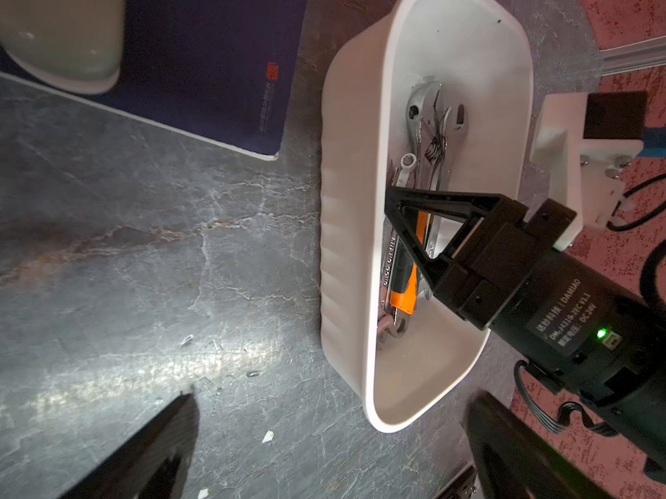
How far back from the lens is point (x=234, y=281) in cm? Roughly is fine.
The depth of point (x=234, y=281) is 17 cm.
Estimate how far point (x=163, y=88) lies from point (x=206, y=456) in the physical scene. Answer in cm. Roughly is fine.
Point (x=206, y=456) and point (x=163, y=88) sit about 20 cm from each other.
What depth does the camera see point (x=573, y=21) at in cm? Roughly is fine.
From the viewpoint of this photo, point (x=573, y=21) is 39 cm away.
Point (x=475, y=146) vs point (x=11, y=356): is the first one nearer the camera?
no
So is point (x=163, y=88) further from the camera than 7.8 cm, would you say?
yes
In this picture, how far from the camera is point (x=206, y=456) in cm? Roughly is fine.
The photo places point (x=206, y=456) at a depth of 18 cm.
